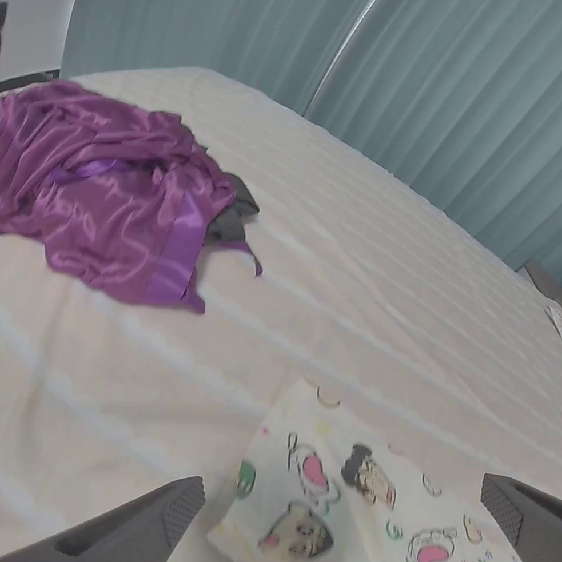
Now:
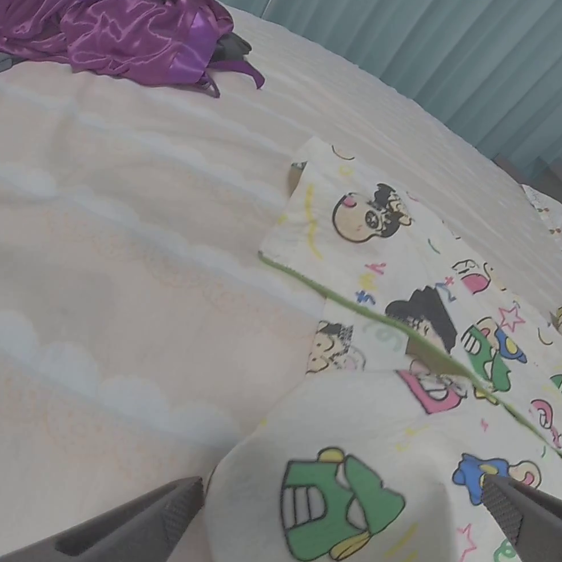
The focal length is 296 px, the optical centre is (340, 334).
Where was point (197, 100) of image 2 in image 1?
[176, 328]
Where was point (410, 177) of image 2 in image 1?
[410, 383]
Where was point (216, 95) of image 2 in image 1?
[201, 311]
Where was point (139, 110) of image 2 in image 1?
[109, 363]
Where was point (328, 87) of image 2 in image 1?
[346, 237]
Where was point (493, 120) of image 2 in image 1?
[527, 227]
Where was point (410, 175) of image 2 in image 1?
[412, 378]
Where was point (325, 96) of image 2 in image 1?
[337, 262]
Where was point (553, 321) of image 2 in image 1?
hidden
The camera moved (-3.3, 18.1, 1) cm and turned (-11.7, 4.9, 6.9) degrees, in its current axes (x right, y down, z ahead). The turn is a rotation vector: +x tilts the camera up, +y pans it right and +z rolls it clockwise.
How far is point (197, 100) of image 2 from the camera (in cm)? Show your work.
In image 1: (176, 328)
Lens distortion: too large to triangulate
Estimated depth ≈ 21.0 cm
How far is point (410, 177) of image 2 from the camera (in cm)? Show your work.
In image 1: (410, 383)
Lens distortion: too large to triangulate
Estimated depth ≈ 34.8 cm
